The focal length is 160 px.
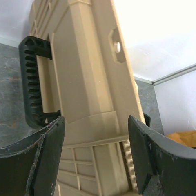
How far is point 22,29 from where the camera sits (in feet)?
1.681

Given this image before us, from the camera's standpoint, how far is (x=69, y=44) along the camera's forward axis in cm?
20.7

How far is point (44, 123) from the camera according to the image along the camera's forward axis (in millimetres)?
216

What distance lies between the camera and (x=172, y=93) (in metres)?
1.008

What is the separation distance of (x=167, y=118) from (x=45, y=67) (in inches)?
36.36

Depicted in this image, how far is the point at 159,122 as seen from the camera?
3.243 feet

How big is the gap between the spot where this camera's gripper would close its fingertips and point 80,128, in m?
0.046

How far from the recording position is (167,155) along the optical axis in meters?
0.064

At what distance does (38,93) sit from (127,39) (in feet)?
1.632

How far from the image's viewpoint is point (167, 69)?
93.6cm

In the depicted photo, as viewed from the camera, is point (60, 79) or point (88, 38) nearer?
point (88, 38)

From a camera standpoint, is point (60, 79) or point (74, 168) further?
point (60, 79)

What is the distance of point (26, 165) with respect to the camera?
69mm

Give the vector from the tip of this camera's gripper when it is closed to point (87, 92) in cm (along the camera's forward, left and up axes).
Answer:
(2.9, 1.0, 2.6)

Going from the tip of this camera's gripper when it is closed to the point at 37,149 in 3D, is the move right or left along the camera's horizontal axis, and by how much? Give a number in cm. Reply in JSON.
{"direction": "left", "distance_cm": 2.9}

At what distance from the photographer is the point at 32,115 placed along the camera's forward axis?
20.8cm

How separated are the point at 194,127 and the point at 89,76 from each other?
91.9 centimetres

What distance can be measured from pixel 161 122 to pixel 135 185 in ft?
3.023

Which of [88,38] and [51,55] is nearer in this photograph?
[88,38]

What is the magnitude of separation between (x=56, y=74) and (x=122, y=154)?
0.152m

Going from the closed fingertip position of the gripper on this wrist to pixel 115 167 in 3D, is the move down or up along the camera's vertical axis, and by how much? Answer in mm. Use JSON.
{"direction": "down", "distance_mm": 49}

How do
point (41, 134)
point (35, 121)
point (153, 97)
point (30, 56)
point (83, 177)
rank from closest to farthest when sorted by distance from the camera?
point (41, 134) → point (83, 177) → point (35, 121) → point (30, 56) → point (153, 97)

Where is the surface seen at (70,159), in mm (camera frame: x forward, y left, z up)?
(212, 36, -81)

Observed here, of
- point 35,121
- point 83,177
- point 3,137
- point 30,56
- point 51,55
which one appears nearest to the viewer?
point 83,177

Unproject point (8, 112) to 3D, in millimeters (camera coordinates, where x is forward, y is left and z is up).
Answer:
(468, 263, -43)

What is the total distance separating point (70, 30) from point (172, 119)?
3.128 ft

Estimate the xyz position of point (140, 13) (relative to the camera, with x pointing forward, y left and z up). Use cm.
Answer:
(50.5, -13.4, 26.8)
